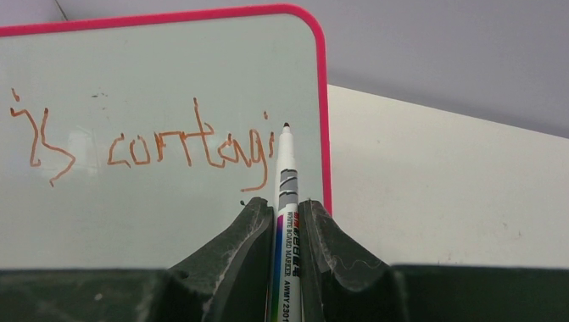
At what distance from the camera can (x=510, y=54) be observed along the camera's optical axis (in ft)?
1.443

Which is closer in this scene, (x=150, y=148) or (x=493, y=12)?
(x=150, y=148)

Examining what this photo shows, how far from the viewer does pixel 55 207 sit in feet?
0.919

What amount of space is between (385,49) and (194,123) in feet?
1.125

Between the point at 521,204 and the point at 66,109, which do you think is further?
the point at 521,204

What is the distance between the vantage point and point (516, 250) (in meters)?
0.399

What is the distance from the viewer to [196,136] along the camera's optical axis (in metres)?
0.260

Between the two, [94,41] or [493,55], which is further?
[493,55]

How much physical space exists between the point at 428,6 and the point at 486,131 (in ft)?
0.656

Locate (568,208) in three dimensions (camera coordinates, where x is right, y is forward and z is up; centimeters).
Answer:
(33.9, 42.7, -5.6)

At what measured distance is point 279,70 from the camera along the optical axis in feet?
0.798

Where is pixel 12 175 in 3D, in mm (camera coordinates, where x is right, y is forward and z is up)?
(-200, 272, -11)

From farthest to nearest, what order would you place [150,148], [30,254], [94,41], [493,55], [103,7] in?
[103,7], [493,55], [30,254], [150,148], [94,41]

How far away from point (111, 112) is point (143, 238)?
0.100m

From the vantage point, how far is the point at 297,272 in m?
0.113

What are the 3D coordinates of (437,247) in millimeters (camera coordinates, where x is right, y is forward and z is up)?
(172, 410, -97)

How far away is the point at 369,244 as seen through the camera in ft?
1.372

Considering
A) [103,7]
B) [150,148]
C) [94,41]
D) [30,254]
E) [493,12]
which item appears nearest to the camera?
[94,41]

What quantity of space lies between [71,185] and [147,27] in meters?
0.131

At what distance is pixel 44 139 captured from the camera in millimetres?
262

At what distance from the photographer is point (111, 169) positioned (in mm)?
269

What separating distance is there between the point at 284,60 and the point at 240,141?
64 millimetres

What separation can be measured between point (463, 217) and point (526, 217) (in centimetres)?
7.3
